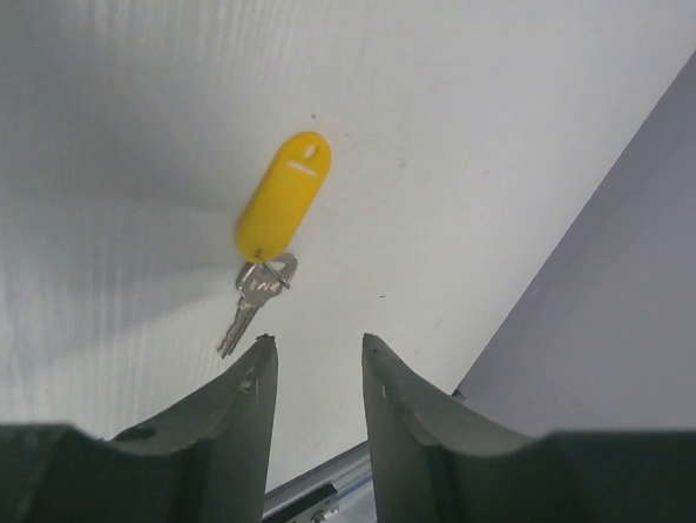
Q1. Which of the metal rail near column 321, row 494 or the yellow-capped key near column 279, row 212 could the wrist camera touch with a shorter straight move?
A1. the yellow-capped key

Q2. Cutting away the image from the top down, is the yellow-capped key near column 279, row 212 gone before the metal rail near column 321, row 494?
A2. yes

